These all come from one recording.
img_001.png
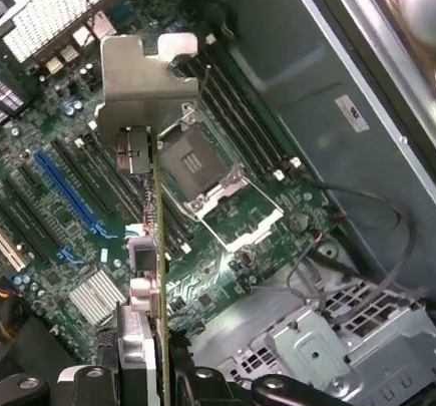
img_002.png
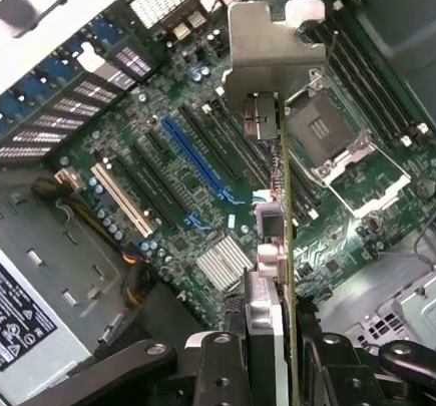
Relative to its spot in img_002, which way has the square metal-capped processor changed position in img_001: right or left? left
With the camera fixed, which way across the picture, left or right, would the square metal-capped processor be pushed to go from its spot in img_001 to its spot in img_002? right
